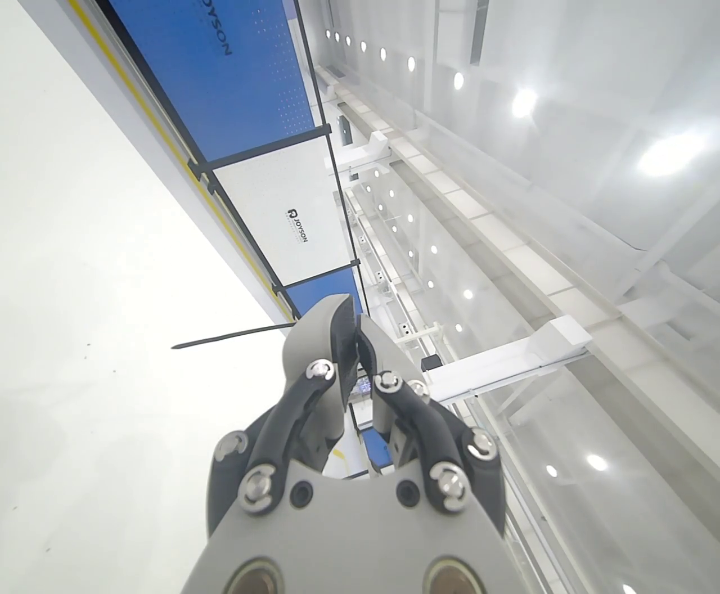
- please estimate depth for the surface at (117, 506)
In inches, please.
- Its depth is about 7.1in.
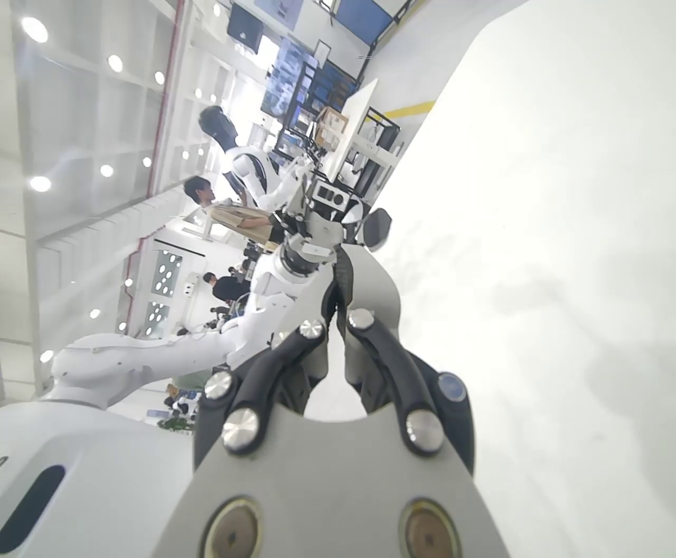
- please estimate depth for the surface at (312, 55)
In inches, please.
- Its depth is about 168.7in.
